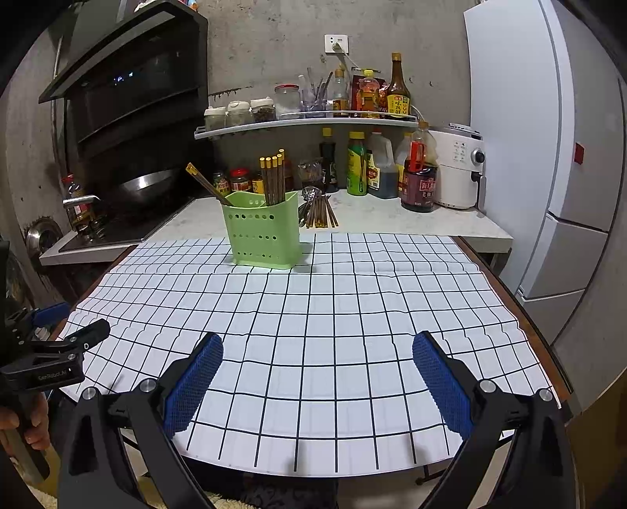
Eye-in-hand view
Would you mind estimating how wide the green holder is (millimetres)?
The estimated width of the green holder is 141 mm.
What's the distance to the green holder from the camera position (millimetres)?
The green holder has a depth from the camera of 440 mm.
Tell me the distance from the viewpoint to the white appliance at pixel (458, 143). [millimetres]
From the look of it, the white appliance at pixel (458, 143) is 617 mm from the camera.
